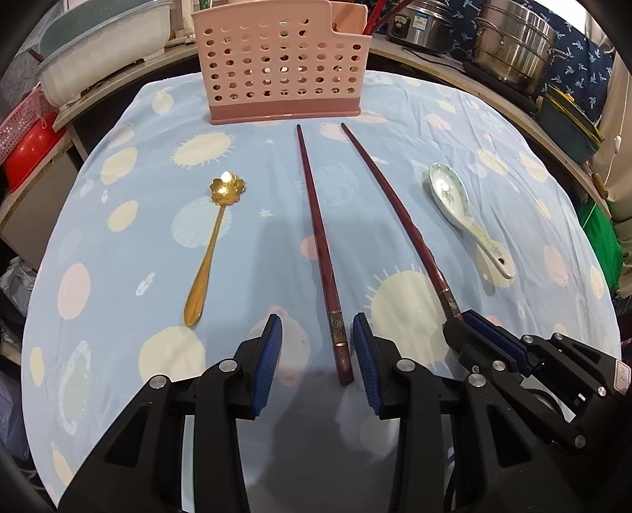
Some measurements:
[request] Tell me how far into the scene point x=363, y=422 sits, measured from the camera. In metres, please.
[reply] 0.101 m.
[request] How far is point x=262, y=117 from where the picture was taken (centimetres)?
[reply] 23.9 cm.
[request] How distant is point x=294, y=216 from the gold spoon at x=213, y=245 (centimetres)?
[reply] 5.9 cm.
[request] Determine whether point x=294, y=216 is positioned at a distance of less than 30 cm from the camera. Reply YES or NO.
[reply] YES.
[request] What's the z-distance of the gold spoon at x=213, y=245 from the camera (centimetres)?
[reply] 15.3 cm.
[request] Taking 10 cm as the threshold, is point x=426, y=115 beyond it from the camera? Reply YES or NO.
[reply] YES.
